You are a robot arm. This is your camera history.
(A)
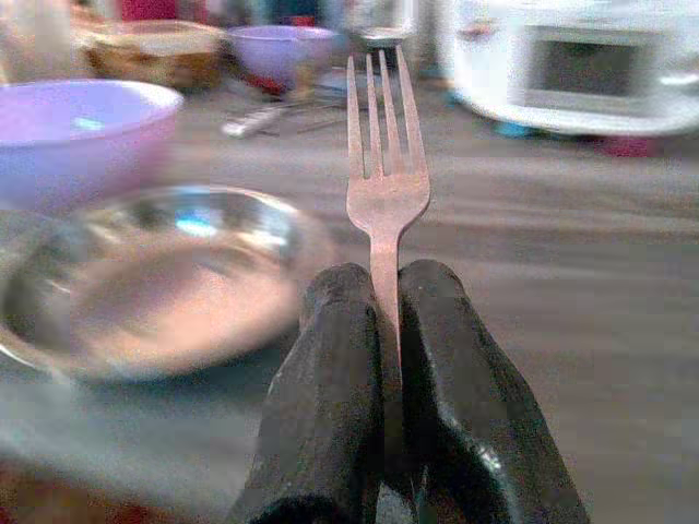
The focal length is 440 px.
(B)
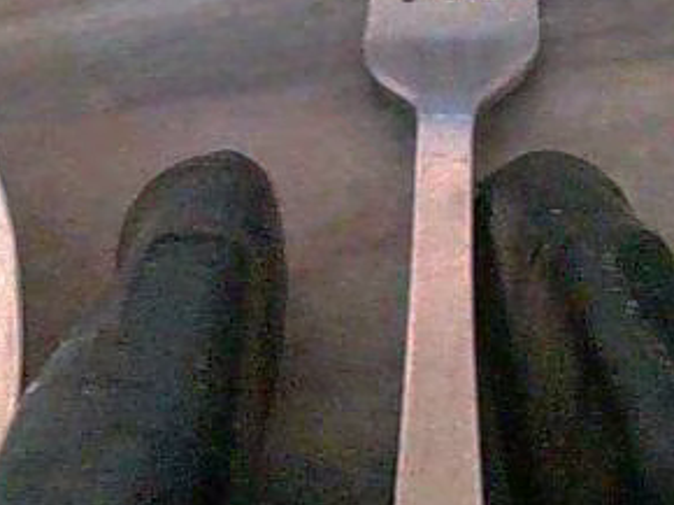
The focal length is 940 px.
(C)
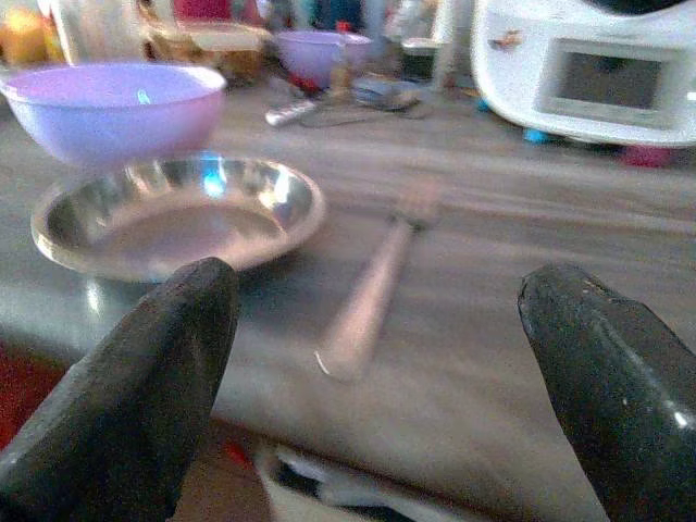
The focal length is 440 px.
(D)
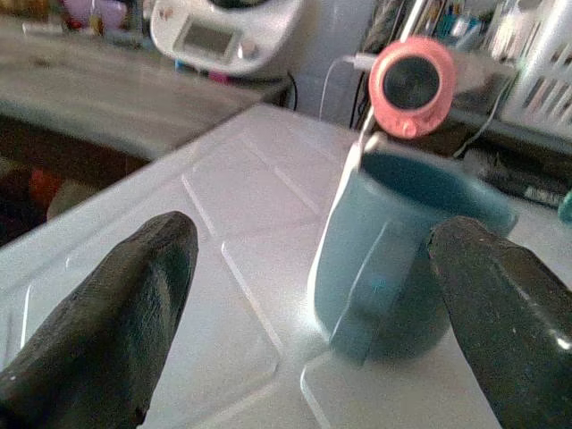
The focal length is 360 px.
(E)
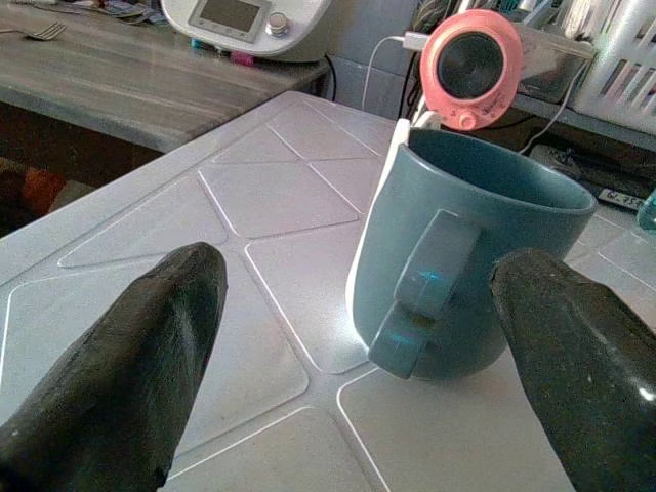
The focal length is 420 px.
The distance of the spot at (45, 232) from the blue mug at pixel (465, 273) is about 7.6 inches.
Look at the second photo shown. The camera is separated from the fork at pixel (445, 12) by 4.8 inches.
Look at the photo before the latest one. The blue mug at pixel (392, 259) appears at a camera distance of 5.7 inches.
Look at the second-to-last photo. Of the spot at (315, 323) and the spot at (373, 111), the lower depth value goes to the spot at (315, 323).
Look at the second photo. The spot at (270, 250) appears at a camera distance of 3.4 inches.
